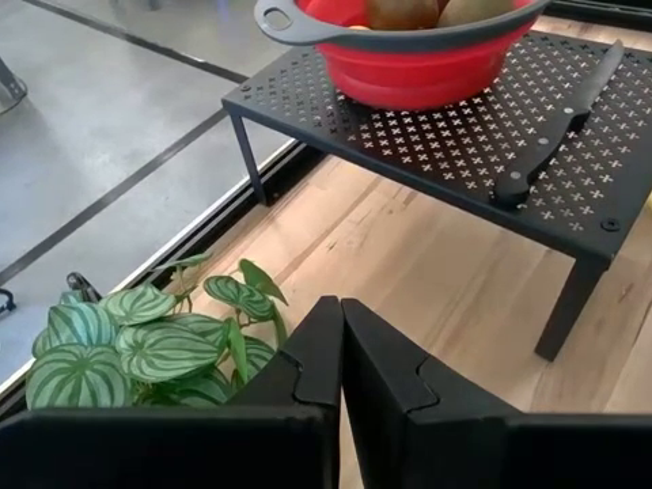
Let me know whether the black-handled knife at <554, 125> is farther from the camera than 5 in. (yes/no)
yes
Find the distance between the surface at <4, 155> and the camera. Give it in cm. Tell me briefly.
From the lens, the surface at <4, 155> is about 219.4 cm away.
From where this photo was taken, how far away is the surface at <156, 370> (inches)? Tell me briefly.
The surface at <156, 370> is at a depth of 9.0 in.
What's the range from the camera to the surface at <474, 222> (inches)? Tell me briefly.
The surface at <474, 222> lies at roughly 17.4 in from the camera.
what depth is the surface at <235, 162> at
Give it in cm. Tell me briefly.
The surface at <235, 162> appears at a camera distance of 191.8 cm.
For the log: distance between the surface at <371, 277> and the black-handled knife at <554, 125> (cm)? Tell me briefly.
distance from the surface at <371, 277> to the black-handled knife at <554, 125> is roughly 19.2 cm
